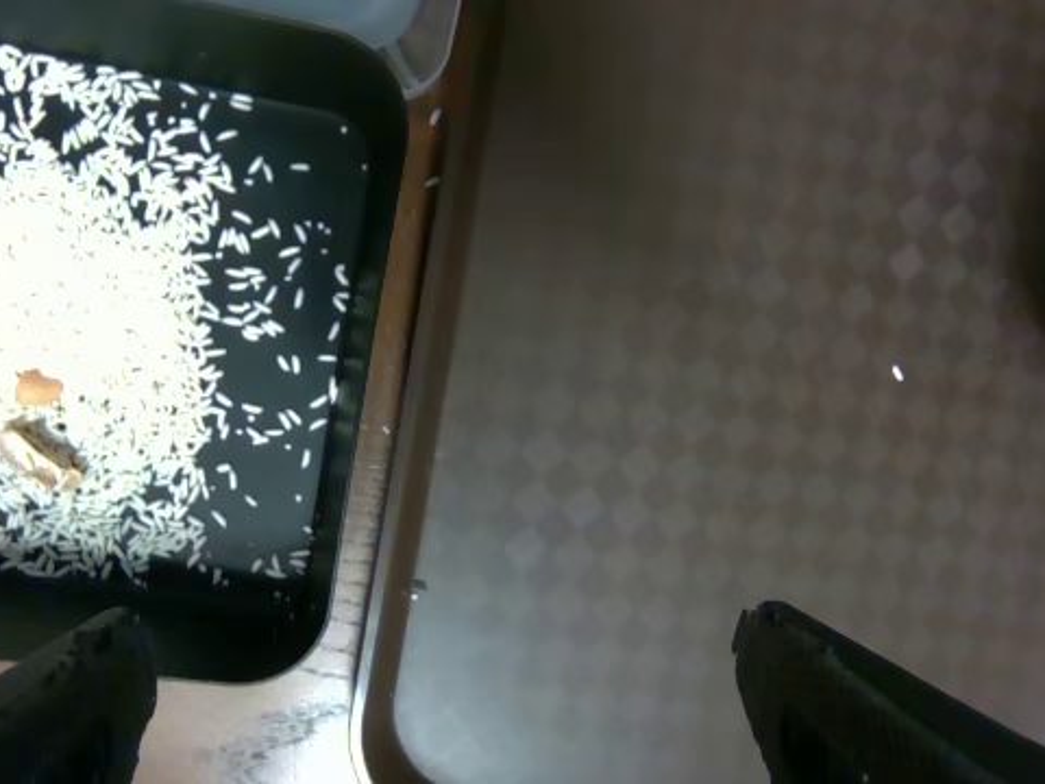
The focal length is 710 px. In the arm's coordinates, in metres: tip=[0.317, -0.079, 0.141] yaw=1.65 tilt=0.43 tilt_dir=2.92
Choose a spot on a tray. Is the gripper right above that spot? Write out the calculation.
Tray: at (234, 610)
Where the gripper would land: (379, 472)
Error right in the picture ~ -0.049 m
Error up in the picture ~ -0.047 m
Picture right, in the arm's axes = (cos(yaw), sin(yaw)) = (cos(1.65), sin(1.65)) = (-0.079, 0.997)
Picture up, in the arm's axes = (-sin(yaw), cos(yaw)) = (-0.997, -0.079)
Move = error right * picture right + error up * picture up = -0.049 * (-0.079, 0.997) + (-0.047) * (-0.997, -0.079) = (0.051, -0.045) m
New position = tip + move = (0.317, -0.079) + (0.051, -0.045) = (0.368, -0.124) m
Length of the move = sqrt(0.051**2 + (-0.045)**2) = 0.068 m
Lined up (within 0.02 m)? 0.068 >= 0.02, so no
